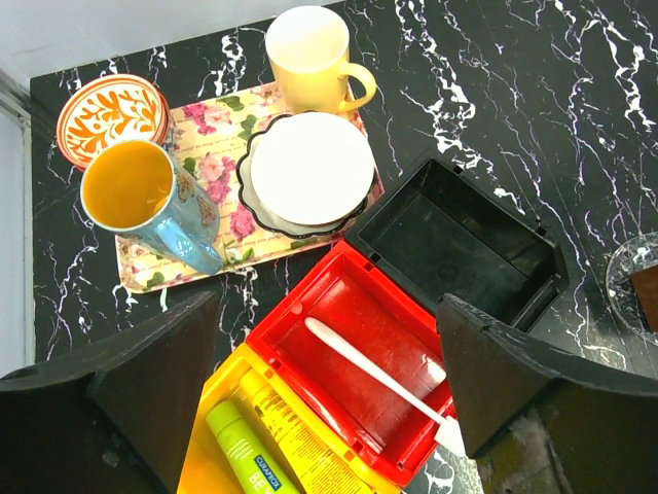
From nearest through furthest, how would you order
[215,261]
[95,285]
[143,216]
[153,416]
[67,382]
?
[67,382]
[153,416]
[215,261]
[143,216]
[95,285]

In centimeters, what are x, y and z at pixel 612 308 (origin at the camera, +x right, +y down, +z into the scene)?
(28.0, 5.7, 39.5)

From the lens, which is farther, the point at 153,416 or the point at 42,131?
the point at 42,131

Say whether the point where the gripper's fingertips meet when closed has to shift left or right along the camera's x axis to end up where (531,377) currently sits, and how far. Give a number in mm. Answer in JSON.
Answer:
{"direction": "right", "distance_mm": 42}

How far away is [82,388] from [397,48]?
52.8 centimetres

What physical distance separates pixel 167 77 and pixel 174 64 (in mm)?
22

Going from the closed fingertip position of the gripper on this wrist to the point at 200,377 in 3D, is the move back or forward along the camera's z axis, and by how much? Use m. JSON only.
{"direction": "back", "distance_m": 0.019}

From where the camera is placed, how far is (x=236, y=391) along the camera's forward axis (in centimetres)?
38.6

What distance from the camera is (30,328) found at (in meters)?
0.43

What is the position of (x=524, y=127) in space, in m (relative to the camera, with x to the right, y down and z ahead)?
(0.223, -0.142, 0.457)

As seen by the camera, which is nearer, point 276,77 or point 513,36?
point 276,77

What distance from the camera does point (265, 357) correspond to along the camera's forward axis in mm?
330

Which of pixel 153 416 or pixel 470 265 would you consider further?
pixel 470 265

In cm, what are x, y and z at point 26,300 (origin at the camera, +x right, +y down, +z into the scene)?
(-34.3, 5.5, 44.6)

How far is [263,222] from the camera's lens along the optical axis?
0.39 m

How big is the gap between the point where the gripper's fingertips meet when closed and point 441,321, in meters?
0.04

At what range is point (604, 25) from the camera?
19.17 inches

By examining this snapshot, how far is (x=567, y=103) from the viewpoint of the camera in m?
0.46

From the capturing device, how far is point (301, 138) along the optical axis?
385 millimetres

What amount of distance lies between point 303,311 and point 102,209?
0.20 m

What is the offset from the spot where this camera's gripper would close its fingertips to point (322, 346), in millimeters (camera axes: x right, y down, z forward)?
(-6, 76, 252)

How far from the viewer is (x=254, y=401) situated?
362 mm

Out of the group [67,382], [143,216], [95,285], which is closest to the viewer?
[67,382]

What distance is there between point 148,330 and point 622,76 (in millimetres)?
578

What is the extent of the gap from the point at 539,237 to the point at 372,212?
14.4cm

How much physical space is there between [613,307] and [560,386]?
404mm

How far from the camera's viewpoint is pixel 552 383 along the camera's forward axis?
0.07 m
